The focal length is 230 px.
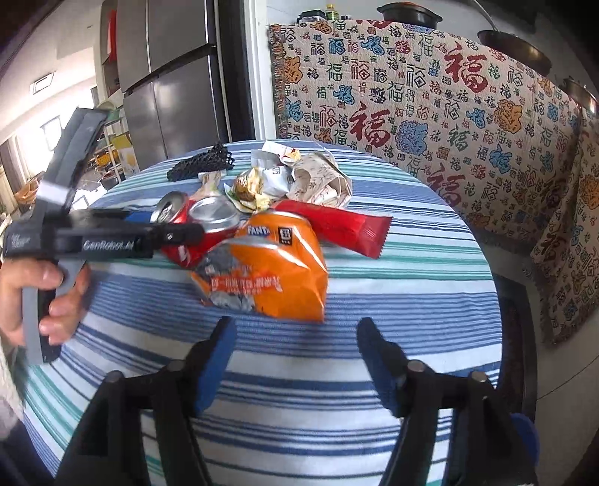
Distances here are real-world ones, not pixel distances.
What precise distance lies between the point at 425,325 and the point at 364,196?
0.664 ft

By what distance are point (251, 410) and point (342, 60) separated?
0.710 m

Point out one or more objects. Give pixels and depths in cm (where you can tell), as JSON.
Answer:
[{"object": "red can", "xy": [180, 258], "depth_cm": 19.5}, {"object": "patterned blanket", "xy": [431, 112], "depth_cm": 44.8}, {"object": "grey fridge", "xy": [176, 94]}, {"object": "crushed orange Fanta can", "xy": [270, 273]}, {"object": "red snack wrapper", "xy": [337, 224]}]

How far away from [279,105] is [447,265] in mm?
649

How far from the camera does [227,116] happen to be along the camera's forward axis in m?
0.677

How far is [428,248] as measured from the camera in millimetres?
245

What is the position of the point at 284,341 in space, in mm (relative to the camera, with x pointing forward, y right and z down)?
(182, -10, 74)

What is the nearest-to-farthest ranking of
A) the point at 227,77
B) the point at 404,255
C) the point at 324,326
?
1. the point at 324,326
2. the point at 404,255
3. the point at 227,77

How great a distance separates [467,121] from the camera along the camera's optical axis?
40.9 centimetres

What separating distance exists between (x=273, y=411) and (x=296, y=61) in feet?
2.466

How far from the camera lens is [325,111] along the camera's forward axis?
575mm

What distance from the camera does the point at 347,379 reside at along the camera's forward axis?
0.155 m

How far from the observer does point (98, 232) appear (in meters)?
0.100

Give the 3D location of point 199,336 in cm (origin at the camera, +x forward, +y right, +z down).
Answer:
(16.2, -7.5, 6.6)

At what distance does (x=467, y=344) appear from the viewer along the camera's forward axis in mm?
158

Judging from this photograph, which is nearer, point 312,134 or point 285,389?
point 285,389

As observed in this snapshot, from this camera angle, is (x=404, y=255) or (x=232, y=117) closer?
(x=404, y=255)

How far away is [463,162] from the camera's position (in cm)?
48.6
